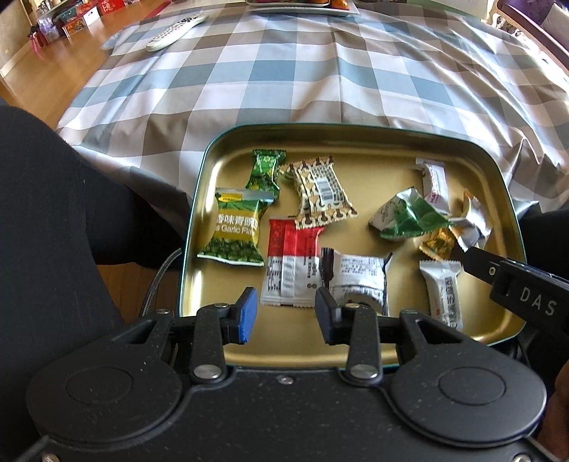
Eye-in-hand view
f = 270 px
Question: Need to know the nearer one: the green garlic-flavour packet at column 234, row 227 or the white remote control at column 176, row 30.
Answer: the green garlic-flavour packet

Question: Need to know the nearer one: the spot at pixel column 301, row 305 or the table at column 320, row 71.
Answer: the spot at pixel column 301, row 305

Question: Need to know the nearer one: the spot at pixel column 189, row 53 or the spot at pixel column 506, row 255.
Answer: the spot at pixel column 506, row 255

Question: Need to know the nearer one: the spot at pixel column 390, row 121 or the smaller green packet at column 265, row 170.
Answer: the smaller green packet at column 265, row 170

Question: Estimate depth: the shallow gold tray at column 504, row 198. I need it in inches.
Answer: 8.1 inches

Question: Need depth of the brown-patterned packet at column 320, row 192 from the camera. I need it in inches.
Answer: 8.5 inches

Question: Check whether the distance from the camera to the spot at pixel column 249, row 227 is below 19 inches. Answer yes or no.
Answer: yes

